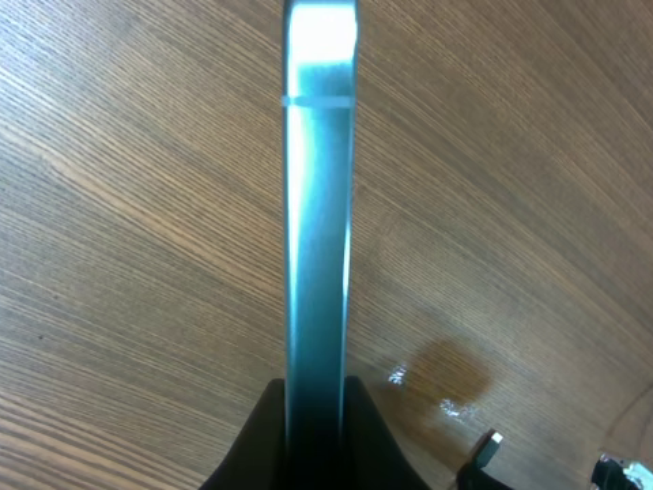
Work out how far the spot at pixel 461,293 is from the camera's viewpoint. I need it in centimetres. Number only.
34.1
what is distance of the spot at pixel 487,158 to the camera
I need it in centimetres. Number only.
33.3
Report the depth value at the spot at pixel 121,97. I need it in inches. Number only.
9.8
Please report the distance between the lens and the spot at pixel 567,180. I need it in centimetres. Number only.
36.0
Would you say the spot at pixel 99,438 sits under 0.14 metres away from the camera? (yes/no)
no
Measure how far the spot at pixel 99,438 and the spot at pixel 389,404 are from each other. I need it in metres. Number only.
0.200
